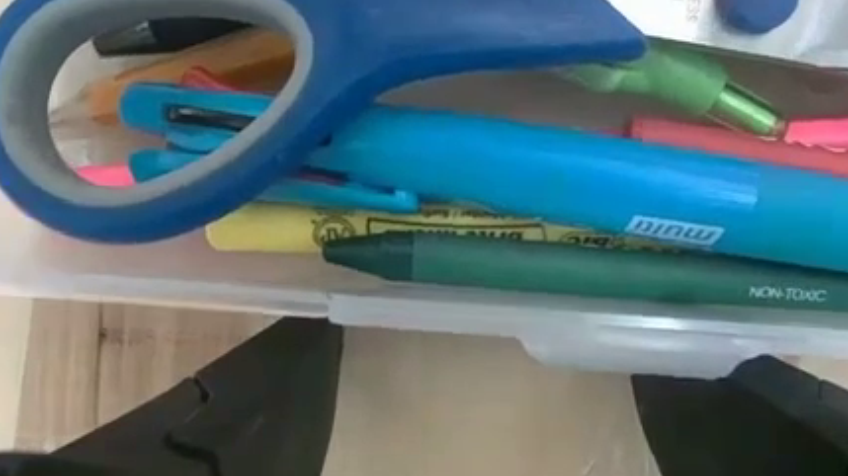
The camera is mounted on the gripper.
Q: the move, not forward, that aims the claw at the green crayon near (x=619, y=273)? Answer in mm.
A: 15 mm to the right, then 19 mm up
Q: how far is the hand from the blue pen near (x=619, y=210) at the finger tips
(A) 25 mm
(B) 40 mm
A: B
Q: Find the gripper-frame vertical offset from the pointing axis to the blue-handled scissors near (x=323, y=22).
(A) 51 mm down
(B) 51 mm up
A: B
